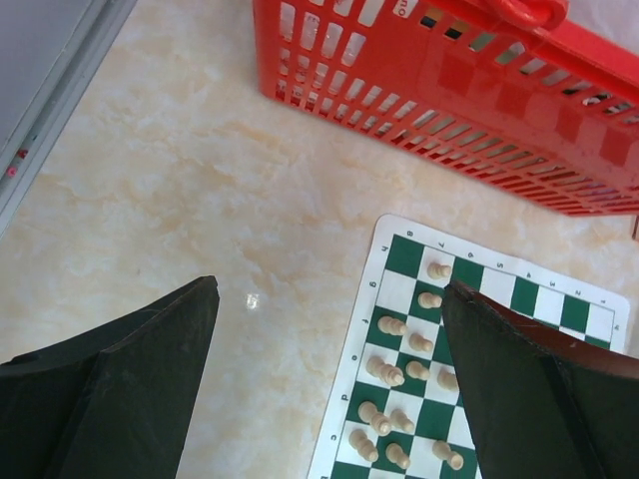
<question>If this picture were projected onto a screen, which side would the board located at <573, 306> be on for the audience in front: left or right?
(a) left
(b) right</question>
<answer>(b)</answer>
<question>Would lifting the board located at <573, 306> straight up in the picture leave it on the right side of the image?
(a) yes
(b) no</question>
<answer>(a)</answer>
